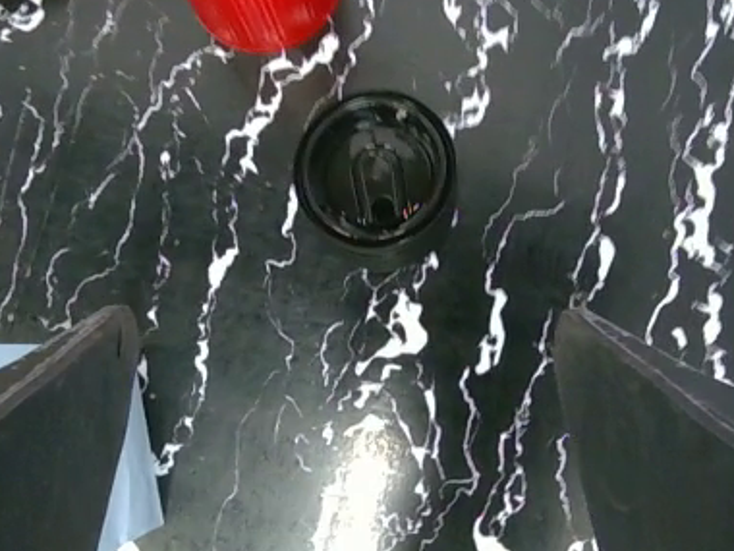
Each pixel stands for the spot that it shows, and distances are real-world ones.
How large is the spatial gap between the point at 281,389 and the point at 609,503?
1.205 ft

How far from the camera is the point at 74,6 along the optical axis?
0.521 m

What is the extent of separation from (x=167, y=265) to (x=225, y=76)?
0.134m

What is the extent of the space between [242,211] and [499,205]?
166mm

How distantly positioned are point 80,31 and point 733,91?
44.1 cm

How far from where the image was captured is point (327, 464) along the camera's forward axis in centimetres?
46.9

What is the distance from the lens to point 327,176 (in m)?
0.425

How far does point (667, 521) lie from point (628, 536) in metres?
0.016

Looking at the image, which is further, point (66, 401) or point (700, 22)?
point (700, 22)

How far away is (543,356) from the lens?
1.532 ft

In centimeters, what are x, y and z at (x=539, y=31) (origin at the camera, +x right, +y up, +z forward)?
(11.4, 16.1, 49.3)

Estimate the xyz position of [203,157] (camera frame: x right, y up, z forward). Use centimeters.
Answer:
(-10.9, 7.9, 50.0)

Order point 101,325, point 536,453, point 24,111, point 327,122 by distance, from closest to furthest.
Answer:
point 101,325, point 327,122, point 536,453, point 24,111

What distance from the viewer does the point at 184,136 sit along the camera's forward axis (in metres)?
0.502

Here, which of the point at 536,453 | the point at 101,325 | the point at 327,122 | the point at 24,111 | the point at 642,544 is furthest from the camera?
the point at 24,111

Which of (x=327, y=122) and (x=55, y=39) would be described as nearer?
(x=327, y=122)

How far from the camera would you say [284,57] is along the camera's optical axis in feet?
1.654

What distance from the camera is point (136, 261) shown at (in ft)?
1.621

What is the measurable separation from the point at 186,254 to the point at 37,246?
103mm

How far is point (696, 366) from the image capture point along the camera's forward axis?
1.508 ft

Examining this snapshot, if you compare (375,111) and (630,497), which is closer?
(630,497)

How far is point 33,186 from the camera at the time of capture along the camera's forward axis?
0.506 m

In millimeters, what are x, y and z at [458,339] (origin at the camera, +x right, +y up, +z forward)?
(56, -39, 472)
